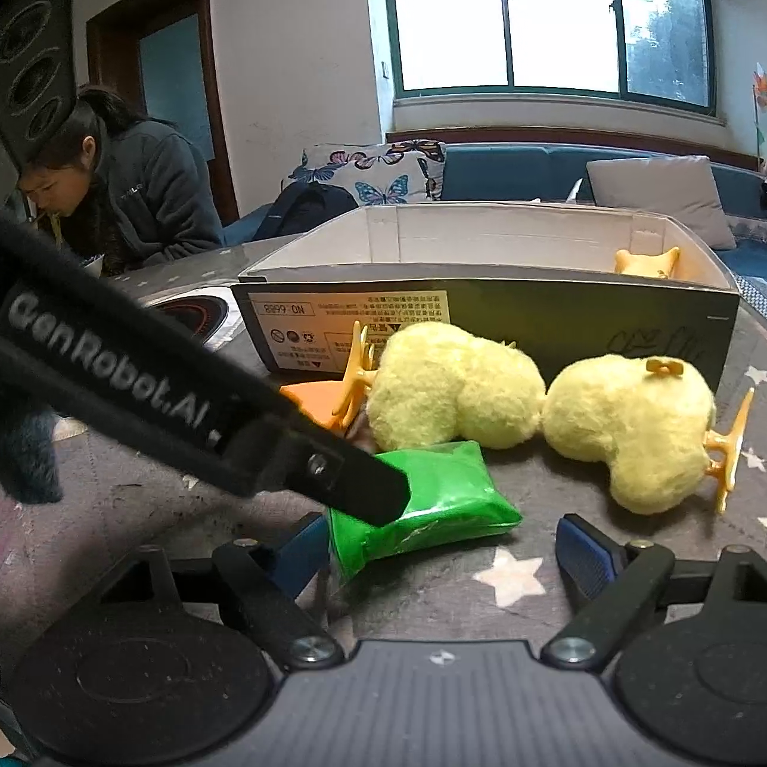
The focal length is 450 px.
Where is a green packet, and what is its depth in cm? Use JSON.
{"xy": [456, 501], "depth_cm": 15.4}
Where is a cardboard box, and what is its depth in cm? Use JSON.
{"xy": [525, 275], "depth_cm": 19.6}
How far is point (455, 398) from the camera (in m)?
0.189
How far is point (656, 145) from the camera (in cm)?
181.5
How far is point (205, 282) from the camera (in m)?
0.515
